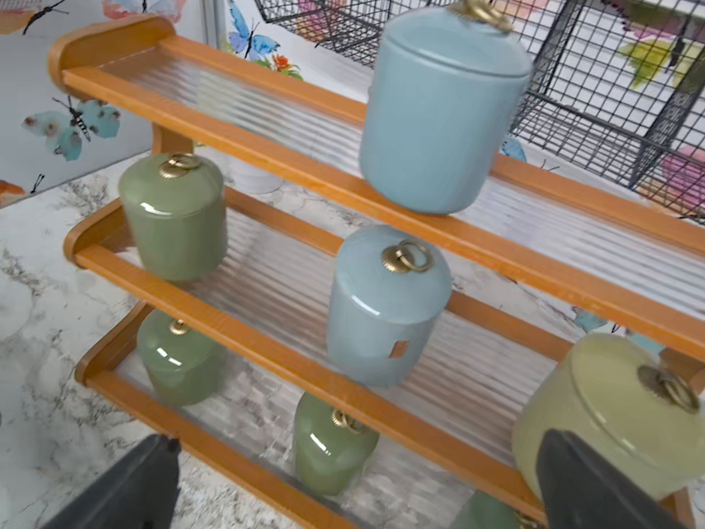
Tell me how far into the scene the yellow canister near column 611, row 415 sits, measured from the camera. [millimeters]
200 millimeters
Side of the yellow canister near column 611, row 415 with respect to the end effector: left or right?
right
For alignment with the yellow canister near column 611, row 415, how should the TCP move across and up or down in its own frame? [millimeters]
right by 136 millimeters, then down by 79 millimeters
